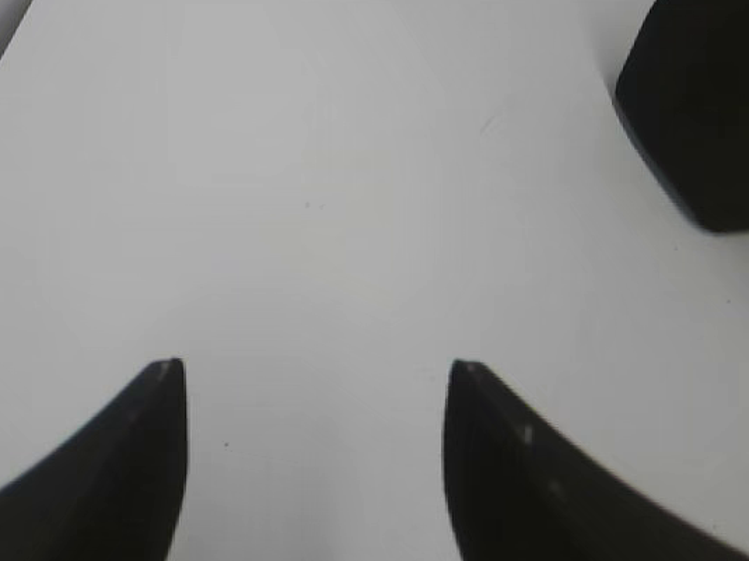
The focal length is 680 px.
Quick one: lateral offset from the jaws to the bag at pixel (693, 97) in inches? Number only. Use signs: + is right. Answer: 9.3
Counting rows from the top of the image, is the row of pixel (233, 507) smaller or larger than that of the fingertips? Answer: larger
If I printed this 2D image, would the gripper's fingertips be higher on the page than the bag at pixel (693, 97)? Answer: no
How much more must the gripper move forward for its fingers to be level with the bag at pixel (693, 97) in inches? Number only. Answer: 13.1
